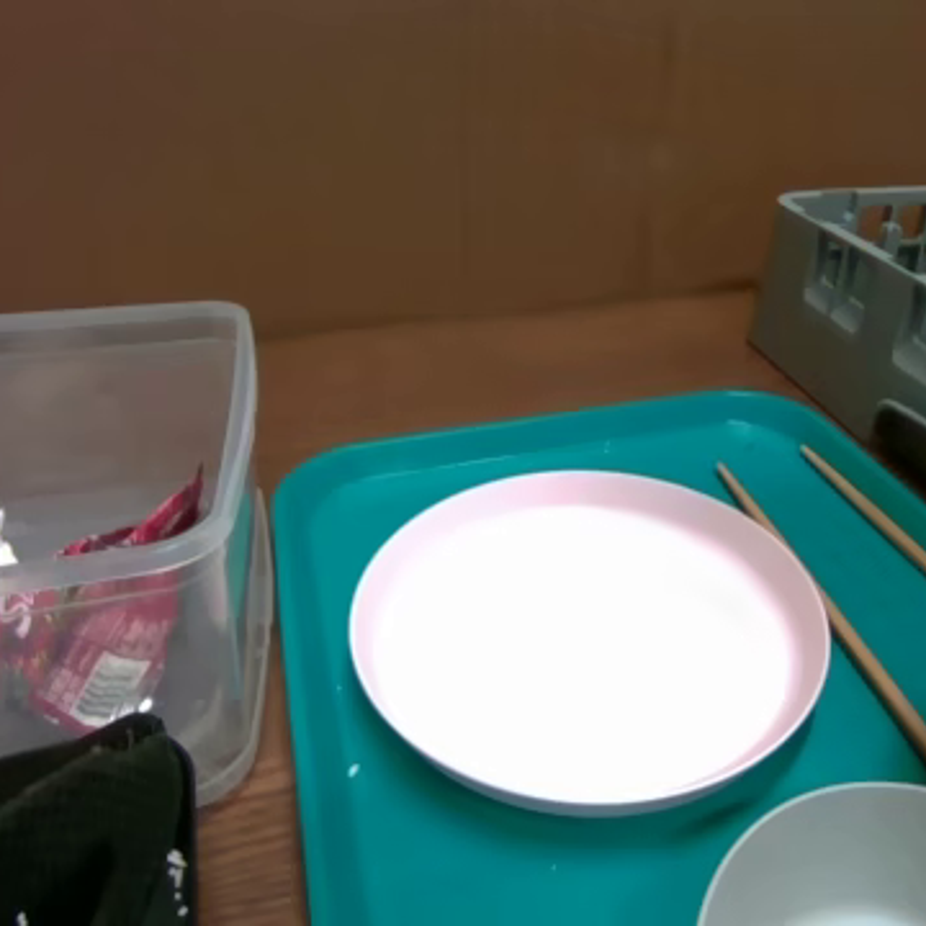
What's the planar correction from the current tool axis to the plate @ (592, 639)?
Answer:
Shift 0.5 cm to the right and 14.0 cm down.
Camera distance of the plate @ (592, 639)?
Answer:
It's about 33.9 cm away.
